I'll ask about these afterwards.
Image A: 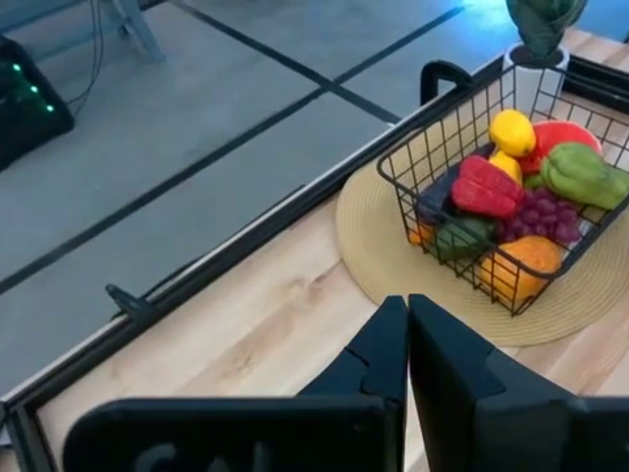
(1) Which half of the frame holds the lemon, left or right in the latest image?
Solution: right
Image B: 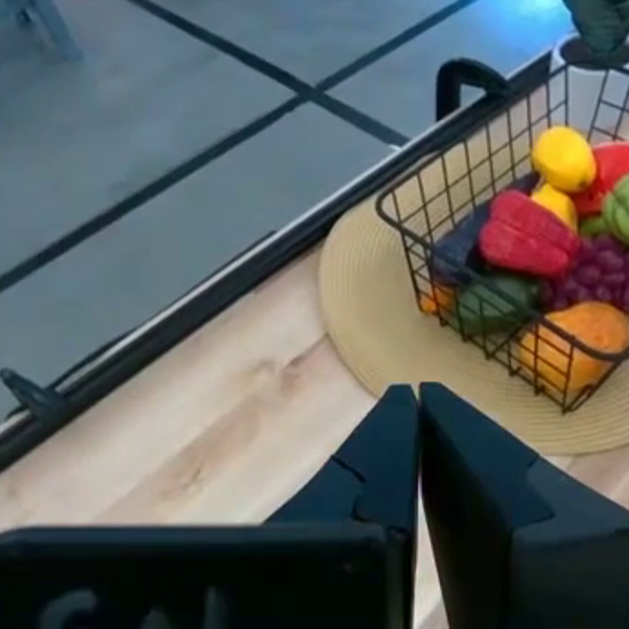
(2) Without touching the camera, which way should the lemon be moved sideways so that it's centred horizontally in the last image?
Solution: left
